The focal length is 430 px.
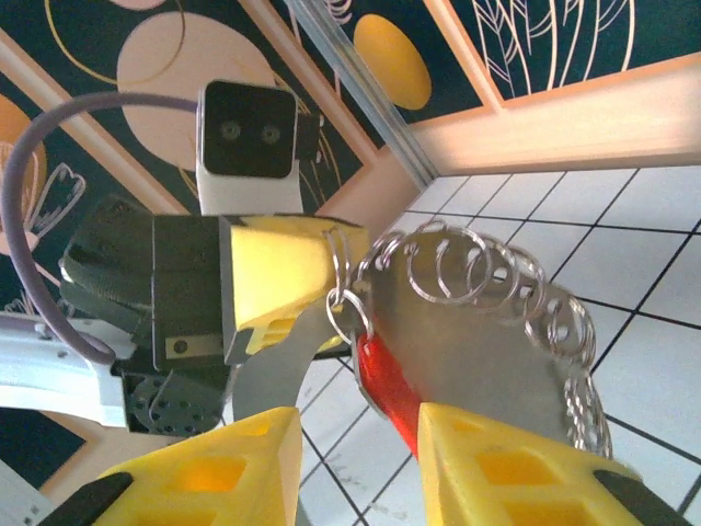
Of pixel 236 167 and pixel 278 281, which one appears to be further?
pixel 236 167

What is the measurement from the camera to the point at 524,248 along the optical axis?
0.544 meters

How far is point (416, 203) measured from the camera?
2.761 ft

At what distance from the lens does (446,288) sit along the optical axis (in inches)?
4.75

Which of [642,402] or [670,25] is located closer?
[642,402]

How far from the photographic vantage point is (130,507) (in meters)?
0.057

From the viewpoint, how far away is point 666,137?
1.602 ft

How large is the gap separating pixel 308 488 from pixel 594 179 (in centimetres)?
51.5

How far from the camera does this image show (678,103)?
0.451 metres

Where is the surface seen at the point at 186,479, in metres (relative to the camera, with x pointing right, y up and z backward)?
(-0.026, -0.034, -0.069)

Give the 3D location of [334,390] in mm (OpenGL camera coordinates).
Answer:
(-21, -166, -583)

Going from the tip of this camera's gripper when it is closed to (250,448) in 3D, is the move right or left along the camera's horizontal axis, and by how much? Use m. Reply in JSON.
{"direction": "left", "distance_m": 0.019}

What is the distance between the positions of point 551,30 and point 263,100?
0.451m

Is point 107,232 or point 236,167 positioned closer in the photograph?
point 236,167

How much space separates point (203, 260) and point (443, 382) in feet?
0.376

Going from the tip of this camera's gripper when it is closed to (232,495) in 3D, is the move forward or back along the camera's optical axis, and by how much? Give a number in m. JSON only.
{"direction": "back", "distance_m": 0.034}

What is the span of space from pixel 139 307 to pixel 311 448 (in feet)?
1.149

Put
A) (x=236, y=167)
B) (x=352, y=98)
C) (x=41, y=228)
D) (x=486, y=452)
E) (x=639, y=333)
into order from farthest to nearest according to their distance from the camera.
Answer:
(x=352, y=98) > (x=41, y=228) > (x=639, y=333) > (x=236, y=167) > (x=486, y=452)

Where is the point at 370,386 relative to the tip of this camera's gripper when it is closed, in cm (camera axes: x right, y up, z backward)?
(0.3, 0.3, -2.2)

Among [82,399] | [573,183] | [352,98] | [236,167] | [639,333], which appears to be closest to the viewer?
[236,167]

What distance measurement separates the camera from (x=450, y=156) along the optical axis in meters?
0.826

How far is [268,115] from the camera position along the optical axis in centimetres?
19.3

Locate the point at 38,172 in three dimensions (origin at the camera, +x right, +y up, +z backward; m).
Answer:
(-0.468, 0.143, -0.644)

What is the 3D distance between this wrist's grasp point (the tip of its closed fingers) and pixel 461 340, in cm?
4.1

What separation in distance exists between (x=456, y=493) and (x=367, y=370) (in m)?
0.056

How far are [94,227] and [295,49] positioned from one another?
65.3 centimetres

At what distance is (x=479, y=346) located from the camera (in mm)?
118
